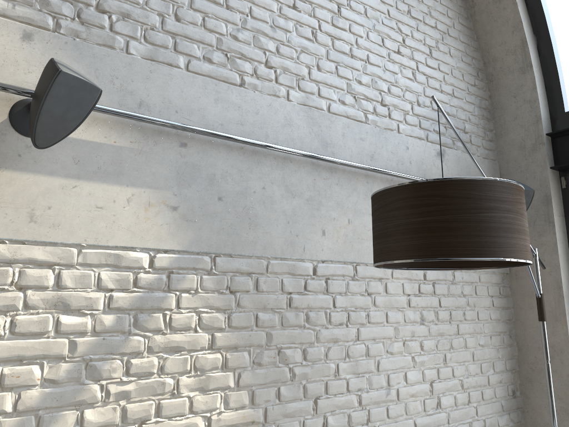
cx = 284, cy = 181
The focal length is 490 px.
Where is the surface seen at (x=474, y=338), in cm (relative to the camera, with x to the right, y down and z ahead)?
(115, 96, 299)

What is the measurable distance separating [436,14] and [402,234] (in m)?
2.29

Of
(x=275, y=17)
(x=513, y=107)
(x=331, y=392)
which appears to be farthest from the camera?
(x=513, y=107)

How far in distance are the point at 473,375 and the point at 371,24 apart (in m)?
2.18

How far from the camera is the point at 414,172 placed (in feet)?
9.68

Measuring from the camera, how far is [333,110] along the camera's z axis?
2.65 meters

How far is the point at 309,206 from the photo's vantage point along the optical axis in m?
2.42

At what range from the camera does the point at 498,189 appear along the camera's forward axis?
1.63m

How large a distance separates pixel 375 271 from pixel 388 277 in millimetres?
96

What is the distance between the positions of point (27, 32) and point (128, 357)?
124cm

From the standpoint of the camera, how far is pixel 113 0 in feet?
6.60

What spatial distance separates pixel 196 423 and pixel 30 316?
741mm

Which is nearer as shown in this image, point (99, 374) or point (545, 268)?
point (99, 374)

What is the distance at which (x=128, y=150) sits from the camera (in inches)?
75.9

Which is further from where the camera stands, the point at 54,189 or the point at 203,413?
the point at 203,413

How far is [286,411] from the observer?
6.98 ft

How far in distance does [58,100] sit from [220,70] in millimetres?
875

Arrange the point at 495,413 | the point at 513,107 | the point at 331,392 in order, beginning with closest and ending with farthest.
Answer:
the point at 331,392 → the point at 495,413 → the point at 513,107

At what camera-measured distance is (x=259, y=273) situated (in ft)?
7.17

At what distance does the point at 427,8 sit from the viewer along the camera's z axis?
11.1ft

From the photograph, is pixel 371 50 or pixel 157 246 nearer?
pixel 157 246

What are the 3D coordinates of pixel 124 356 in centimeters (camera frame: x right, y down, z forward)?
(-58, 63, 178)

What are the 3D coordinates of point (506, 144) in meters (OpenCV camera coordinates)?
(1.59, -0.27, 3.51)
